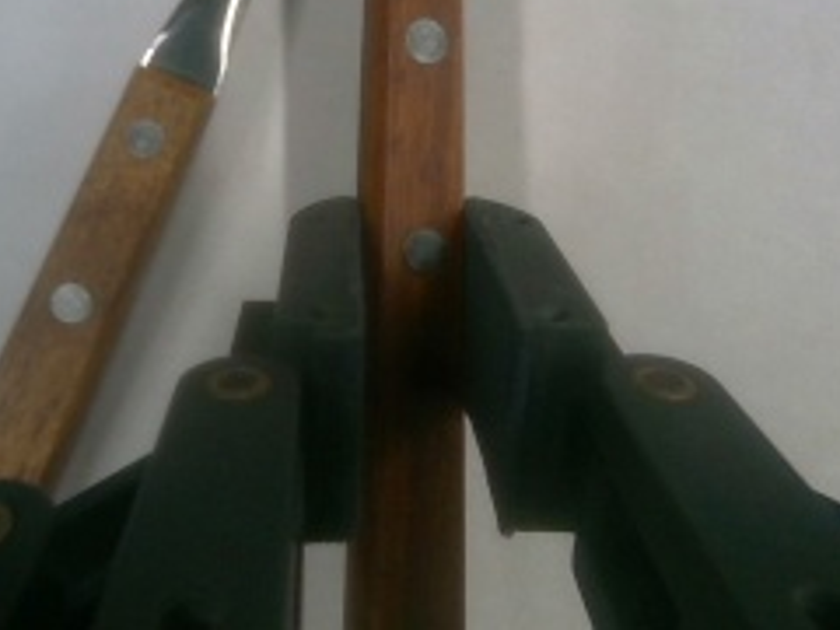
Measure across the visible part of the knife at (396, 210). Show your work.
Real size: about 1.2 cm
Edge pixels: (362, 210), (460, 210)
Size in the image = 460 - 362 = 98 px
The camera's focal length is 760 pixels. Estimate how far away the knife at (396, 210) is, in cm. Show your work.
Depth = focal length * real size / size in the image = 760 * 1.2 / 98 = 9.3 cm
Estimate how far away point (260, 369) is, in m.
0.071
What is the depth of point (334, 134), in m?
0.134
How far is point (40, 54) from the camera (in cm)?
13.2
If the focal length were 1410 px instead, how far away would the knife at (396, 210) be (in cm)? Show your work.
Depth = focal length * real size / size in the image = 1410 * 1.2 / 98 = 17.3 cm
